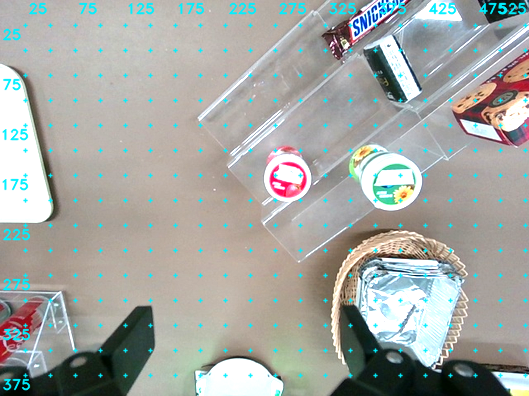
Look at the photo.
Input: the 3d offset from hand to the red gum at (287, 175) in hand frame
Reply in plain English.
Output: 3.0 cm right, 5.2 cm up and 22.2 cm forward.
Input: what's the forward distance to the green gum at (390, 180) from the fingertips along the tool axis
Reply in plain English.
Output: 15.9 cm.
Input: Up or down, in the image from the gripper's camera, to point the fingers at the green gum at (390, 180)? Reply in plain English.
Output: Nudge it up.
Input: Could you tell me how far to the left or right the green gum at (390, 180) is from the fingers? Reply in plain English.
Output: About 12.6 cm right.
